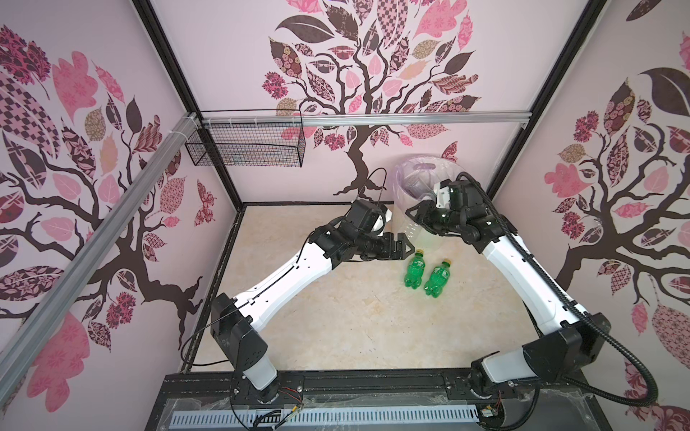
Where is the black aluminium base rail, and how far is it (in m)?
(576, 392), 0.741 m
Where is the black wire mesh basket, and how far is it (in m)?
(268, 134), 0.950 m
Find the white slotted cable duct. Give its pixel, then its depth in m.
(348, 416), 0.711 m
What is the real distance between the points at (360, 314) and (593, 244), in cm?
71.5
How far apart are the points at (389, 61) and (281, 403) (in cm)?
106.4
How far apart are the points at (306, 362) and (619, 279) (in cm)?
88.0
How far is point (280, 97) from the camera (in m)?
0.901
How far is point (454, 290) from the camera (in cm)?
95.3
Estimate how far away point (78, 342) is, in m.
0.536
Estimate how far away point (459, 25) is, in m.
0.751
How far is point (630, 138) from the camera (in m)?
0.634
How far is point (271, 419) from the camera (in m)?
0.729
